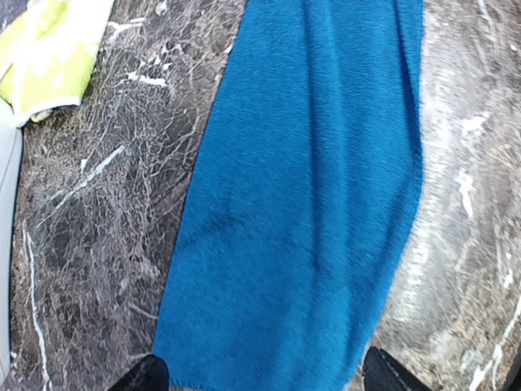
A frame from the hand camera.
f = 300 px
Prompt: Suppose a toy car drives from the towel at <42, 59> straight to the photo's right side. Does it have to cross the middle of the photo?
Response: yes

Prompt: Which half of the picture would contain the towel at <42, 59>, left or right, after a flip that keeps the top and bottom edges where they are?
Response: right

